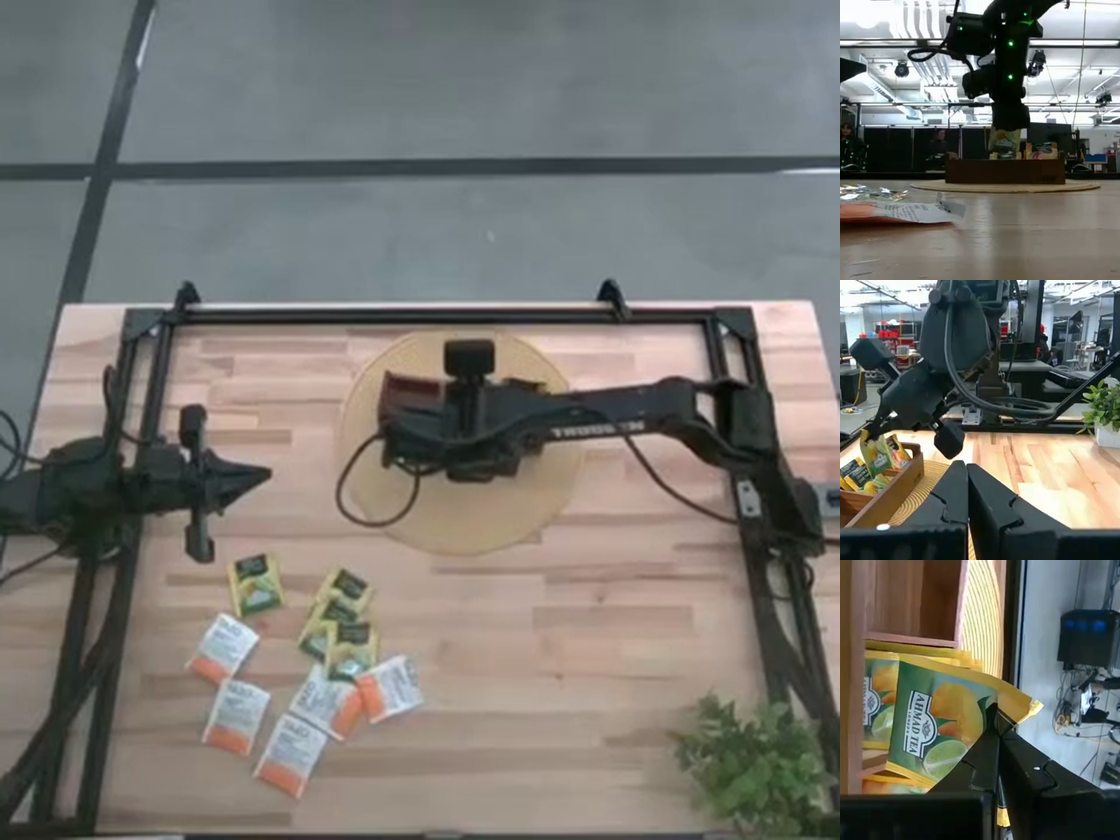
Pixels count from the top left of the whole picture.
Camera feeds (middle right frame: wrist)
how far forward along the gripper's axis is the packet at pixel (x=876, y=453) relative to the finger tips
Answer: ~26.5 centimeters.
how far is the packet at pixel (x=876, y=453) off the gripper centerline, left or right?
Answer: Left: 11.6 centimeters.
